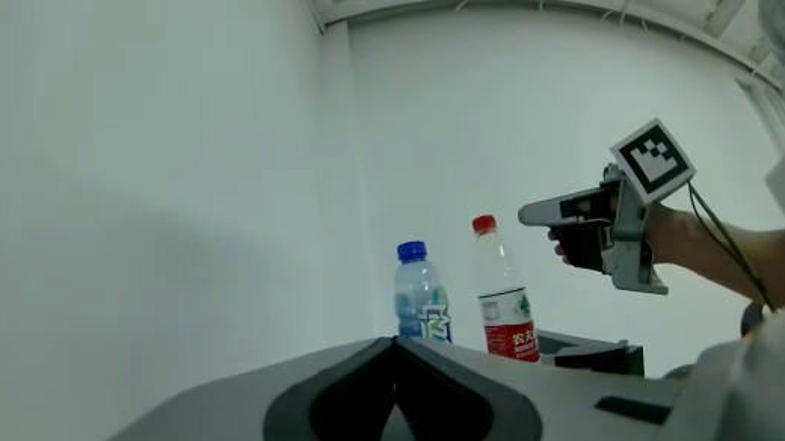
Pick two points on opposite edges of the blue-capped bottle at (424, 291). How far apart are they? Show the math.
Real size ≈ 6.1 cm
Edge pixels: (394, 295), (444, 290)
Size in the image = sqrt((444 - 394)^2 + (295 - 290)^2) = 50 px
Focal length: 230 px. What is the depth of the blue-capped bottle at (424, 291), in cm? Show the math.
Depth = focal length * real size / size in the image = 230 * 6.1 / 50 = 28.1 cm
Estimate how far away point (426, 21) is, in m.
1.09
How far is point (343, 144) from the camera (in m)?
0.81
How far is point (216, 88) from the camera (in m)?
0.35
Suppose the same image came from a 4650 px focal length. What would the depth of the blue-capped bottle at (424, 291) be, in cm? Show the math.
Depth = focal length * real size / size in the image = 4650 * 6.1 / 50 = 567.3 cm
